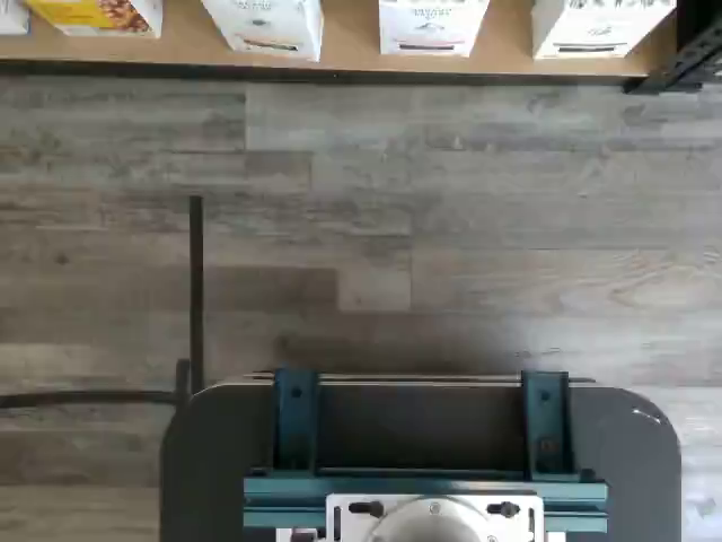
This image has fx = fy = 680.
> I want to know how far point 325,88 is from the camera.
99.7 centimeters
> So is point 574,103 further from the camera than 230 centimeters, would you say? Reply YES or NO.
NO
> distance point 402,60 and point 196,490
60.0 centimeters
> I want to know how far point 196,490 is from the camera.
67.2 centimeters
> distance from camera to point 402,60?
92.0 centimeters
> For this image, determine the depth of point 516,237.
98.4 centimeters
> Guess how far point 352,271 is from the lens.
98.8 centimeters
